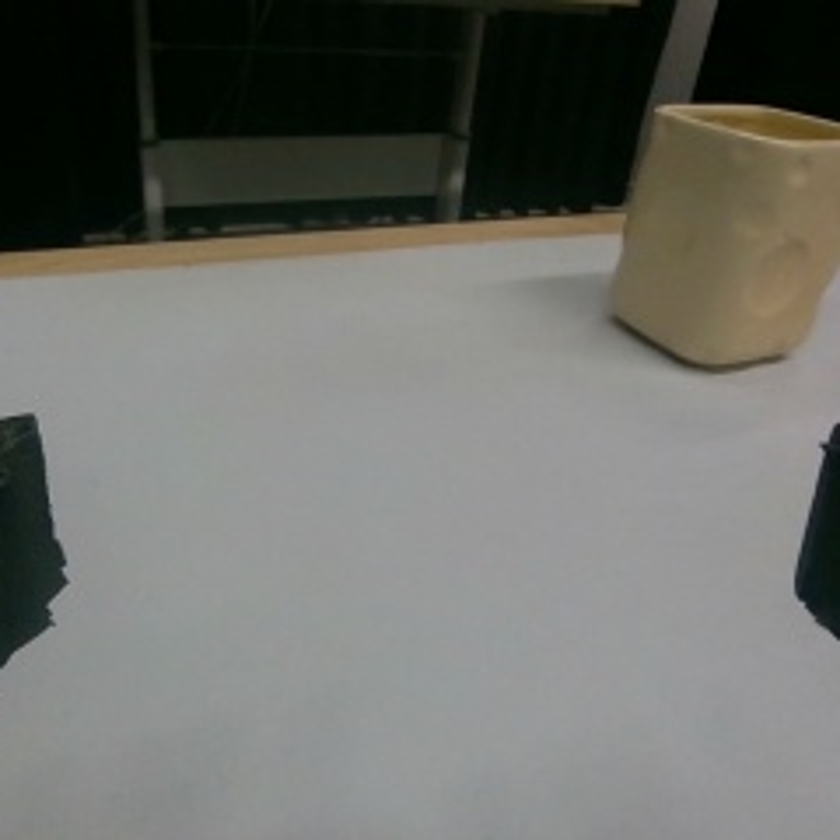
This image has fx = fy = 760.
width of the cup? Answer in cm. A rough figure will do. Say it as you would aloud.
Ten centimetres
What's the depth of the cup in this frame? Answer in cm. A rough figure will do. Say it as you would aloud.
Thirty-three centimetres
